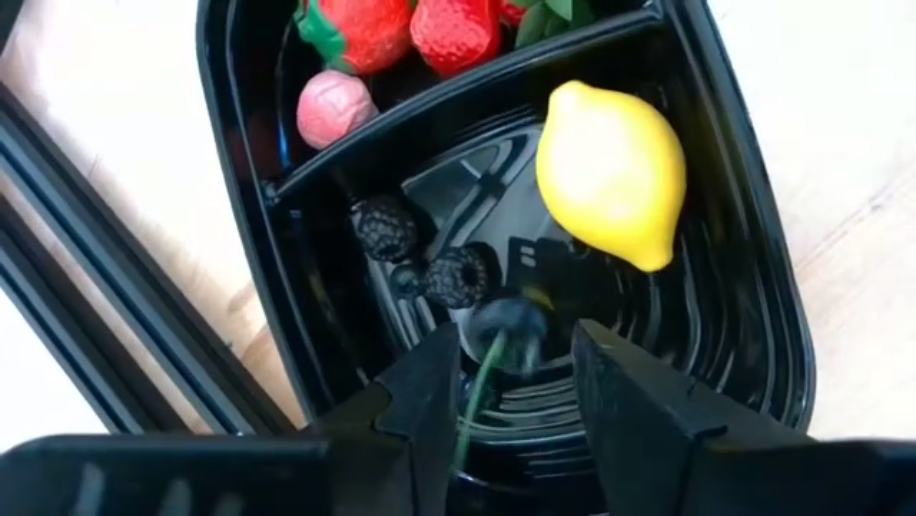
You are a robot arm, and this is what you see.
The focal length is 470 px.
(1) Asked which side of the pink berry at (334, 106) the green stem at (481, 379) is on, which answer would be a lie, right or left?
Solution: left
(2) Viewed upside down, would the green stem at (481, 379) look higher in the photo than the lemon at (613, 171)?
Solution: yes
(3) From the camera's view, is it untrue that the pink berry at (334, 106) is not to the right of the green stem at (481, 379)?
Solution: no
